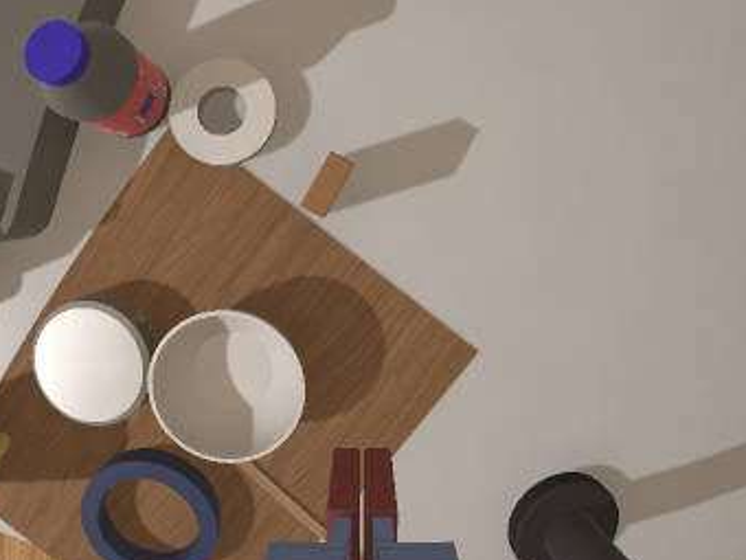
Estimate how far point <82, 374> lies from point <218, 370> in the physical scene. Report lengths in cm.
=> 9.2 cm
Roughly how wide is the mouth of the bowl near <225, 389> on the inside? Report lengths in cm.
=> 9.3 cm
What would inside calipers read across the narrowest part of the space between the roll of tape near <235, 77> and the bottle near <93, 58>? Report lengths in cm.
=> 0.5 cm
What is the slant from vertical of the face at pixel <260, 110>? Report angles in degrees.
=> 90°
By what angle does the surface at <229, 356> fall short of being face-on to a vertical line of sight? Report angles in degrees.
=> 0°
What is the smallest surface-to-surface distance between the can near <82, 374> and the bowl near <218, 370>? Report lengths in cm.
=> 0.5 cm
